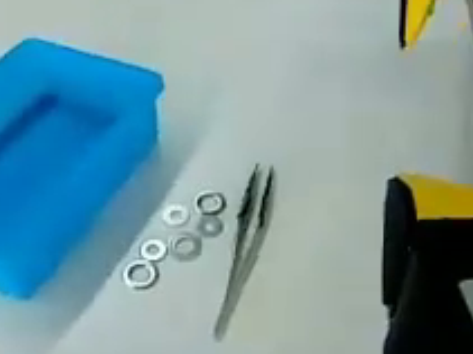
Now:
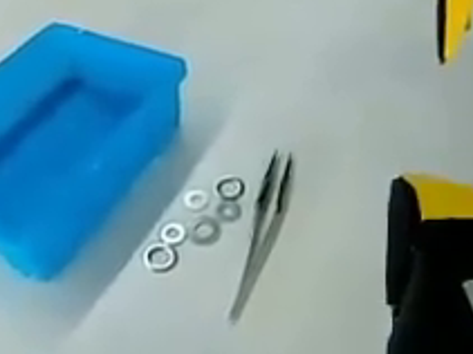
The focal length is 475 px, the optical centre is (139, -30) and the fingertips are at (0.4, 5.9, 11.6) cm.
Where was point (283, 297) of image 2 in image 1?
[269, 311]
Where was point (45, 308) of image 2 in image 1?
[26, 325]
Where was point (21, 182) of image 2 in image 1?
out of view
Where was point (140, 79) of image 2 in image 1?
[116, 94]
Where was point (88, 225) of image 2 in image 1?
[67, 242]
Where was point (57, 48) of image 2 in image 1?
[32, 63]
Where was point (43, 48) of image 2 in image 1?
[19, 63]
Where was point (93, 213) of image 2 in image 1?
[71, 230]
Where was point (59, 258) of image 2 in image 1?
[38, 276]
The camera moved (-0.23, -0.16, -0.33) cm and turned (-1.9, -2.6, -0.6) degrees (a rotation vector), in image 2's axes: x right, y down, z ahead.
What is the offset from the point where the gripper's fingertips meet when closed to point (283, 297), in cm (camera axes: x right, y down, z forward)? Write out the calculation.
Match in image 1: (269, 311)
Lens distortion: too large to triangulate
Estimated depth ≈ 19.5 cm
Right of the camera ≈ 7.5 cm
Down from the camera ≈ 17.0 cm
From the fingertips = (right, down, depth) - fingertips = (7.5, 17.0, 19.5) - (0.4, 5.9, 11.6) = (7.1, 11.1, 7.9) cm
If I closed now, would that point be between the fingertips? no
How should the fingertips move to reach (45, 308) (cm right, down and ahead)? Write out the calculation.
Match in image 1: (26, 325)
Lens distortion: too large to triangulate
Estimated depth ≈ 20.2 cm
Right of the camera ≈ -5.0 cm
Down from the camera ≈ 18.0 cm
From the fingertips = (right, down, depth) - fingertips = (-5.0, 18.0, 20.2) - (0.4, 5.9, 11.6) = (-5.4, 12.1, 8.6) cm
If I closed now, would that point be between the fingertips? no
